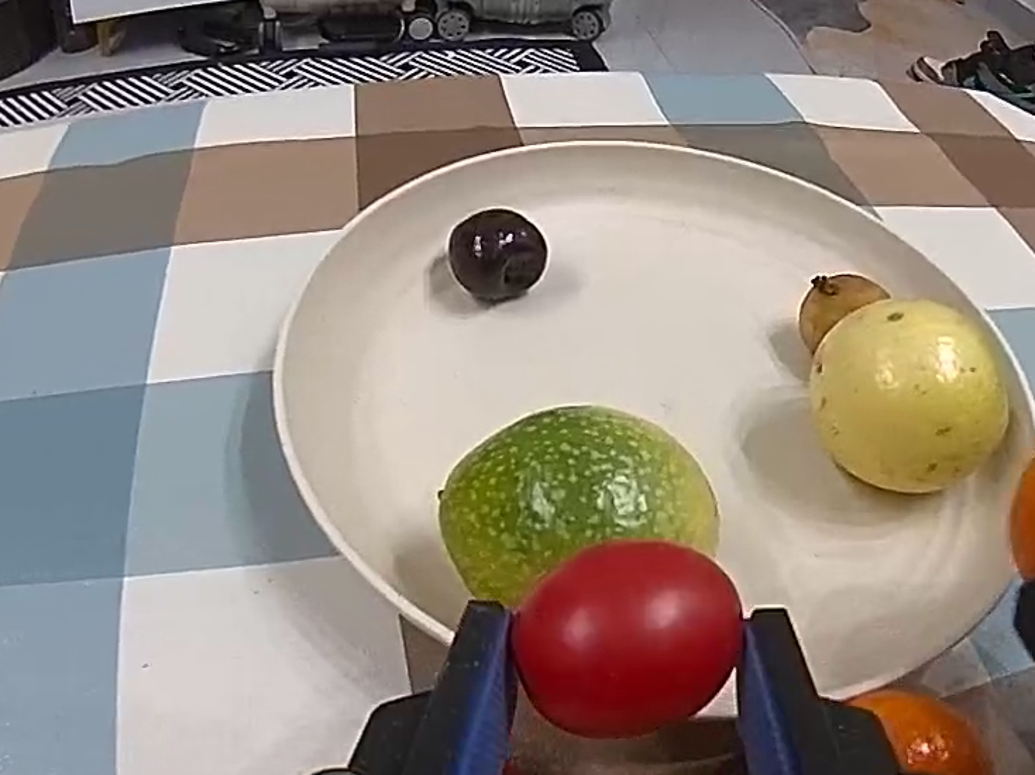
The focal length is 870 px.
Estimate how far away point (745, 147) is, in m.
0.346
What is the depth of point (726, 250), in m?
0.280
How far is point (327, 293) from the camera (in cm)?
21.7
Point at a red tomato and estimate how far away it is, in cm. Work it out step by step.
Pixel: (629, 639)
Edge pixels: (519, 671), (739, 601)
Apparent size = √((739 − 519)² + (671 − 601)²) = 231 px
Actual size ≈ 3.1 cm
Distance = focal length × actual size / apparent size = 870 × 3.1 / 231 = 11.7 cm
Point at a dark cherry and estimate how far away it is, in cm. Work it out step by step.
Pixel: (495, 250)
Edge pixels: (457, 280), (536, 228)
Apparent size = √((536 − 457)² + (280 − 228)²) = 95 px
Actual size ≈ 2.7 cm
Distance = focal length × actual size / apparent size = 870 × 2.7 / 95 = 24.7 cm
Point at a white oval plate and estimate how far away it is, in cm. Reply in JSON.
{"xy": [684, 257], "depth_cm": 27.5}
